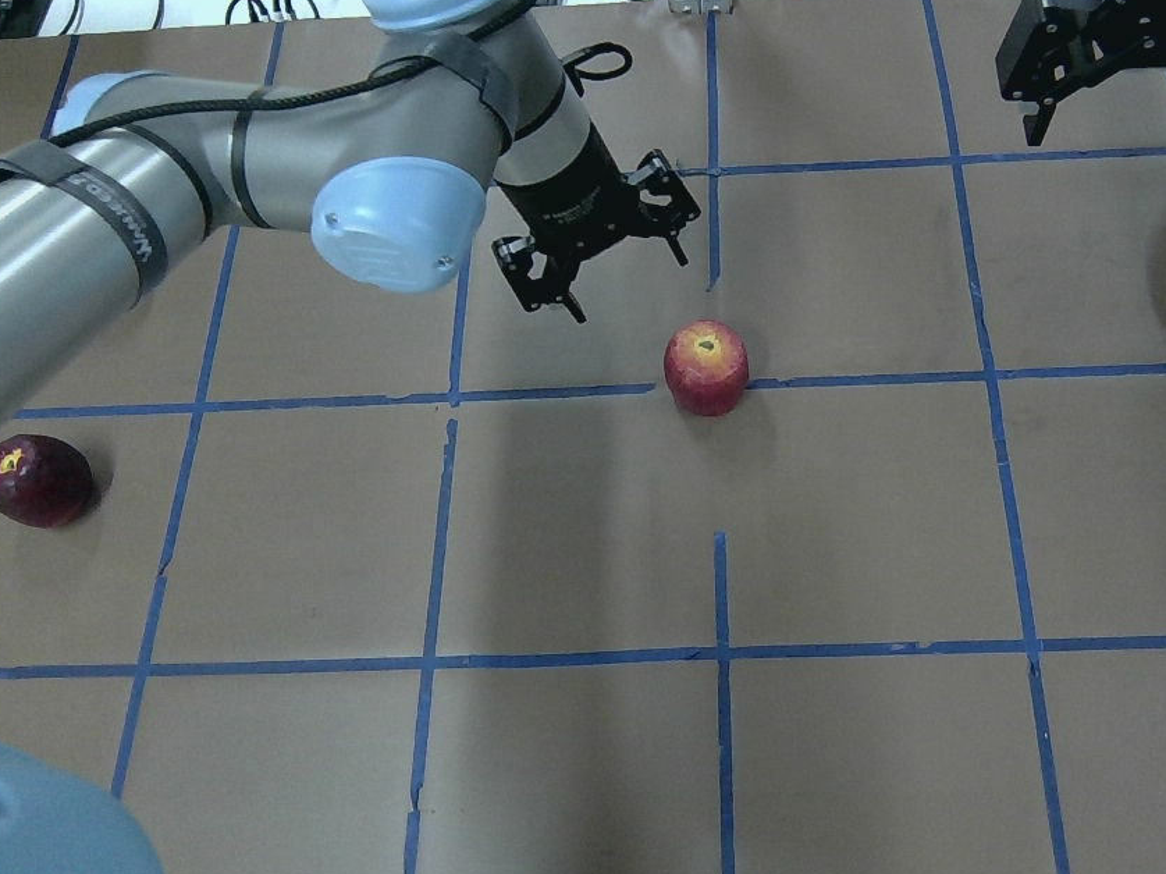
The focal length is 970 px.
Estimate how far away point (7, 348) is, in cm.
37.6
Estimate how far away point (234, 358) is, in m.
0.923
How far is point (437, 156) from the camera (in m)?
0.473
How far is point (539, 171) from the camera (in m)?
0.605
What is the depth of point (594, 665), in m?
0.785
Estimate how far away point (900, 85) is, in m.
1.011
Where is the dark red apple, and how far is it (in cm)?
(42, 482), 80.8 cm
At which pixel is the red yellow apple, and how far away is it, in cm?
(706, 361), 83.1 cm
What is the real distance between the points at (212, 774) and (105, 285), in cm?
50.5
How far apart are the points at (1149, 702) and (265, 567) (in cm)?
73.2
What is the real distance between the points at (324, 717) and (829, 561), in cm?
42.7
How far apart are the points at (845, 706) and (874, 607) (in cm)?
8.2
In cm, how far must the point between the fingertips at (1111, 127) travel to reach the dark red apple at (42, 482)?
85.2
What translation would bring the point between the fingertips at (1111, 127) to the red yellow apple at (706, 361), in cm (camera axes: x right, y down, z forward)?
-23.3, 12.5, 26.4
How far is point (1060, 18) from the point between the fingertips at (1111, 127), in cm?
11.6
